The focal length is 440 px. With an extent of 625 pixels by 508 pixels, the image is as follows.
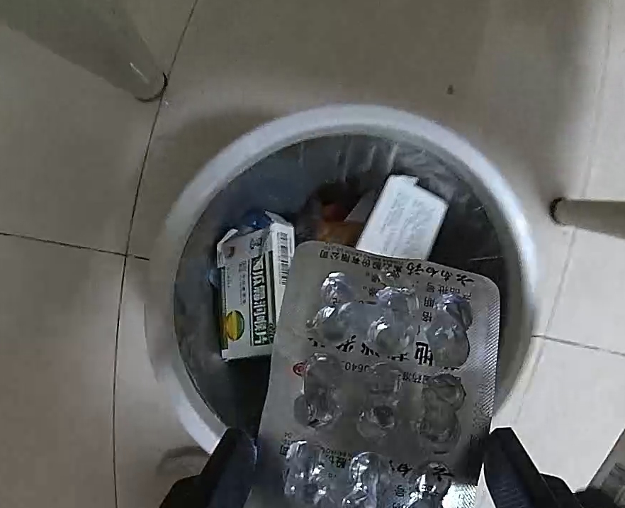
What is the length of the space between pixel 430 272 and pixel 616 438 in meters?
0.847

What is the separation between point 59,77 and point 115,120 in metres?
0.102

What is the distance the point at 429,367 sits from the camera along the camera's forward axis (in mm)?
111

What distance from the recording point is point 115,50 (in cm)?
29.4

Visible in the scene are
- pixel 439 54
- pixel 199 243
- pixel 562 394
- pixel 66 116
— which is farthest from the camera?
pixel 562 394

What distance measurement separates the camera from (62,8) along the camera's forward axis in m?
0.189

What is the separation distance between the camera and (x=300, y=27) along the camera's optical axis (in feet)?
1.543

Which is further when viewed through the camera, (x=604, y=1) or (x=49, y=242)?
(x=604, y=1)

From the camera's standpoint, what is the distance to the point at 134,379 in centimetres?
49.2

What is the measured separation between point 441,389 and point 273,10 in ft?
1.609

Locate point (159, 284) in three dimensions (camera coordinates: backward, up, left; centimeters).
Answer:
(-25.4, -1.6, 9.3)

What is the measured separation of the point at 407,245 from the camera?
29.6 centimetres

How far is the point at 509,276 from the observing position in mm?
261

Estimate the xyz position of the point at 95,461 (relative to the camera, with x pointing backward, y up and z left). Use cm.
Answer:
(-49.5, -26.8, 31.0)

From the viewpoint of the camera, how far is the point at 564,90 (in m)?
0.530

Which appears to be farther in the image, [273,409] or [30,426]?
[30,426]

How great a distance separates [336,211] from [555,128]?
0.405 metres

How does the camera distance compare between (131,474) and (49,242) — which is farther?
(131,474)

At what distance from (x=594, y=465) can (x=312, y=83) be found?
83.8 centimetres

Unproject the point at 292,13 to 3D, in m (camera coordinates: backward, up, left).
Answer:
(-0.467, 0.290, 0.032)

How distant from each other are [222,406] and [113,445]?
0.332m

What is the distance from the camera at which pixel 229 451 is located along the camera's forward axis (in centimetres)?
10.2

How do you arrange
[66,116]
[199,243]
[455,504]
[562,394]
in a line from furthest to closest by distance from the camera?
[562,394] → [66,116] → [199,243] → [455,504]
